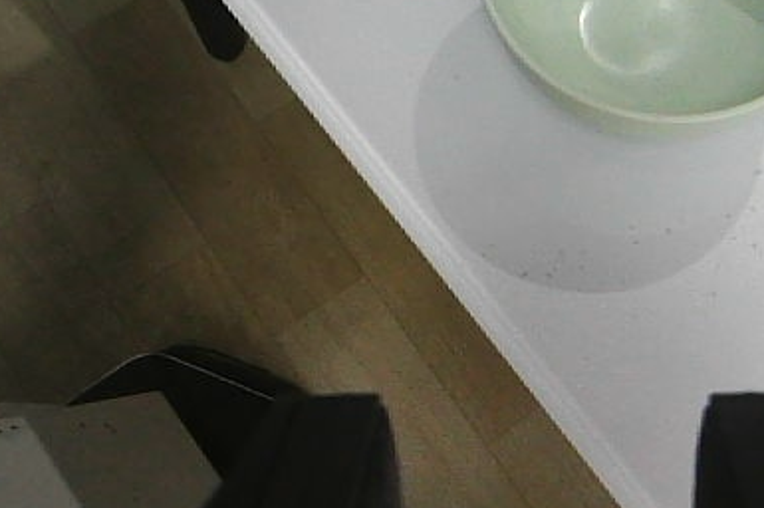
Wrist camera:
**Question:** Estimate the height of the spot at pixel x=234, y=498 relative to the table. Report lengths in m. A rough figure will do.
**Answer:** approx. 0.26 m

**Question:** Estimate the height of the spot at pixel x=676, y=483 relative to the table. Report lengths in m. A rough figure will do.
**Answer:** approx. 0.00 m

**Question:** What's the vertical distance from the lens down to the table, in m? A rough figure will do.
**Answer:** approx. 0.35 m

